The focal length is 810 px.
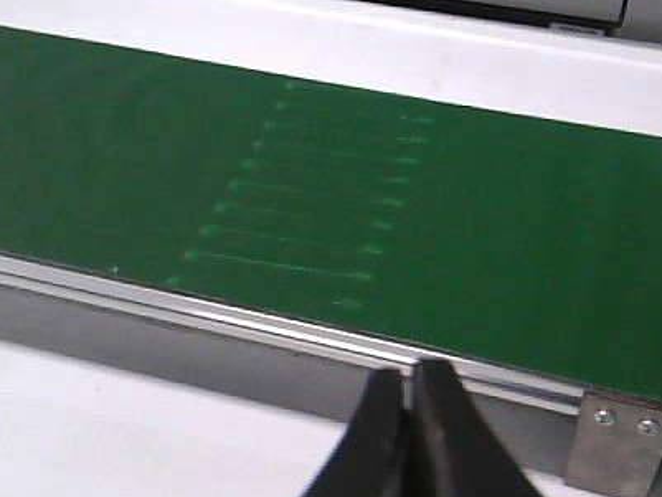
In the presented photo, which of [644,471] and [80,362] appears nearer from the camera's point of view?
[644,471]

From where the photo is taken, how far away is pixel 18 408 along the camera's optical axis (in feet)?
1.270

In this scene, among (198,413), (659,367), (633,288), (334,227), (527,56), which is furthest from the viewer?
(527,56)

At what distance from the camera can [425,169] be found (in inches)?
14.68

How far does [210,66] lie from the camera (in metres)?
0.433

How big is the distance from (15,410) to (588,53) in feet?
1.333

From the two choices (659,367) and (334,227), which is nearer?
(659,367)

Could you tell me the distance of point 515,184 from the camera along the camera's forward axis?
36.3 centimetres

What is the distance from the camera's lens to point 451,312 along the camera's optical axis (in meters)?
0.319

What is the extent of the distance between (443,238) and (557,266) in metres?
0.049

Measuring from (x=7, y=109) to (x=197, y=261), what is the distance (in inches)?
5.85

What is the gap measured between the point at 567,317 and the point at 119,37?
402 millimetres

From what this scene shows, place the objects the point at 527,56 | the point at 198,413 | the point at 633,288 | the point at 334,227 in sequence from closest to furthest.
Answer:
the point at 633,288 < the point at 334,227 < the point at 198,413 < the point at 527,56

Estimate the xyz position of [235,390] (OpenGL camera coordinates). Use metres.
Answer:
(-0.043, -0.064, -0.380)

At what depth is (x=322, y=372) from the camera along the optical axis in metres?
0.346

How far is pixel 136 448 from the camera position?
37.0cm

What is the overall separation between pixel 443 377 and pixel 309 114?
12.12 inches

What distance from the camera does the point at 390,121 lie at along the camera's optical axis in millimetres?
396

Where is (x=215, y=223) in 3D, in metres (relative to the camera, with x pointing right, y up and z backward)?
(-0.050, 0.011, -0.359)

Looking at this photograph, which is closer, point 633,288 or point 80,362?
point 633,288

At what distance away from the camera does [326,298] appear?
328 millimetres

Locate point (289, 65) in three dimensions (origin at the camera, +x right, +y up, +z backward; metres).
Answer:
(-0.028, 0.124, -0.551)

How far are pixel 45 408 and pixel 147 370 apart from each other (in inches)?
1.81
